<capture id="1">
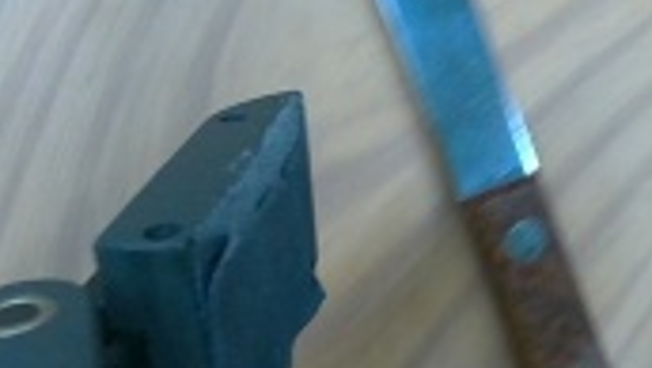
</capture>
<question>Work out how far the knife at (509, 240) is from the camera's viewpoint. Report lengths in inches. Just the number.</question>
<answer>5.3</answer>
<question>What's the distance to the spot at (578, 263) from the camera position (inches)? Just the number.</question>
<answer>5.4</answer>
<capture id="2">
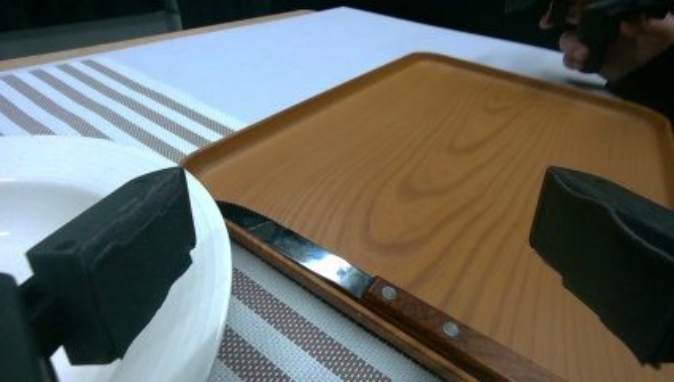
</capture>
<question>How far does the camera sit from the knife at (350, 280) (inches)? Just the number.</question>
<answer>5.6</answer>
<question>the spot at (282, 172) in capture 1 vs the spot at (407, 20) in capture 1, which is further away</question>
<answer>spot at (407, 20) in capture 1</answer>
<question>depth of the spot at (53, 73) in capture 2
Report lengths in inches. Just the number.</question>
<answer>12.9</answer>
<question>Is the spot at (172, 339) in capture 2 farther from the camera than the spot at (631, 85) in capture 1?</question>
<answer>no</answer>
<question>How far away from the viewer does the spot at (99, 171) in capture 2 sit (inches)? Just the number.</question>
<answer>6.5</answer>
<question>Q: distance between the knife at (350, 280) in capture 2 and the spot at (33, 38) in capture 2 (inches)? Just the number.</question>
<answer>69.9</answer>
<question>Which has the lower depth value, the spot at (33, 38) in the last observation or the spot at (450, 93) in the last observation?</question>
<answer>spot at (450, 93) in the last observation</answer>
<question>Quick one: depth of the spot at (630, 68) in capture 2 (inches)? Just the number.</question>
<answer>15.3</answer>
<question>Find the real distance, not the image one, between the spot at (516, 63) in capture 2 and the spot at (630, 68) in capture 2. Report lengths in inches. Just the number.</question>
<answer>5.4</answer>
